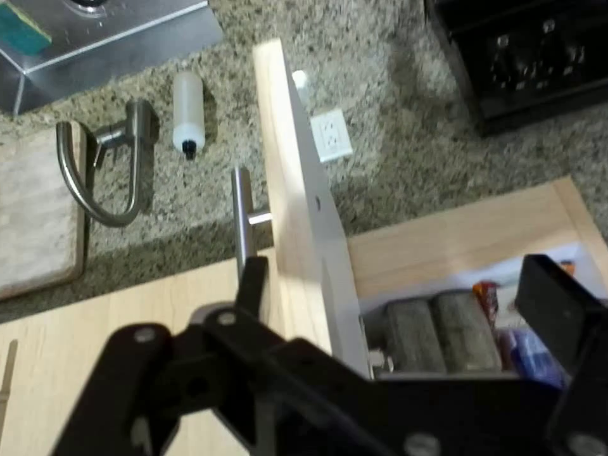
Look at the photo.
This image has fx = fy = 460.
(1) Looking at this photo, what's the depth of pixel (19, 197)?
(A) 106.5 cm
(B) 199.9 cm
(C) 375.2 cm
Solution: A
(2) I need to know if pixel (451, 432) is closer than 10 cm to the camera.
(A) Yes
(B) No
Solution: A
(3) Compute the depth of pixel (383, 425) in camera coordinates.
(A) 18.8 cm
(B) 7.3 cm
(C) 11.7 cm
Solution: B
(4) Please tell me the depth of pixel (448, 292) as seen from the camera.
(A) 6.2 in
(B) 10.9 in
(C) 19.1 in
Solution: C
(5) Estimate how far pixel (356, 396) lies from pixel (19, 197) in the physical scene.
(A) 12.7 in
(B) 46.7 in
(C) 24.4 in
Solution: B
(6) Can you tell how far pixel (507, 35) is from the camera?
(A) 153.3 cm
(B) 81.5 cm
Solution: B
